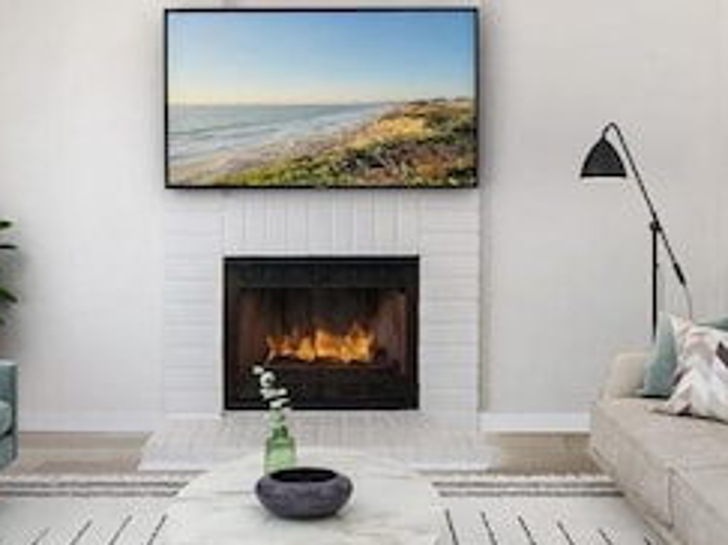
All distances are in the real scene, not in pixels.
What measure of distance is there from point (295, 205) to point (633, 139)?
6.37 ft

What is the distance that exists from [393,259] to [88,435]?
196 cm

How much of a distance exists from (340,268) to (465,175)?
2.86 ft

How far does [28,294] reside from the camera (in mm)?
6381

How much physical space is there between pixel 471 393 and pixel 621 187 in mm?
1440

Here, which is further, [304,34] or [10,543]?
[304,34]

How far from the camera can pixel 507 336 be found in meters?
6.38

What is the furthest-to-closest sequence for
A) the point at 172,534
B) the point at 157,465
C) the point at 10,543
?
the point at 157,465
the point at 10,543
the point at 172,534

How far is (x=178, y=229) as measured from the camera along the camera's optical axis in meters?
6.32

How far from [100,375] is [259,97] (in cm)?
181

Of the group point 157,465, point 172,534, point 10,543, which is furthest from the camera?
point 157,465

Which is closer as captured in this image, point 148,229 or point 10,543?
point 10,543

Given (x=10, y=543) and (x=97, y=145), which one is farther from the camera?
(x=97, y=145)

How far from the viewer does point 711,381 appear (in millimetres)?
4448

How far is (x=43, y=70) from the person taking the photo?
636 cm

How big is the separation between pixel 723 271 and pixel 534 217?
1.10 metres

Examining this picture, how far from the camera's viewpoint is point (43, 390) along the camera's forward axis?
6.41 meters

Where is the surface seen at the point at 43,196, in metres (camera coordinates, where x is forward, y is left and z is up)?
(6.37, 1.82, 0.43)

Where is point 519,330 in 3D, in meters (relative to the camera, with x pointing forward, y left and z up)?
(6.37, -0.88, -0.33)

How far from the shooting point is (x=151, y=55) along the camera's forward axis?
6.33 metres

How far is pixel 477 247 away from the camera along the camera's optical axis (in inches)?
248

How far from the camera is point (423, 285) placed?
6.30 meters

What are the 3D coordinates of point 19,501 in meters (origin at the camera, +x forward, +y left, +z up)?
(4.85, 1.49, -0.99)
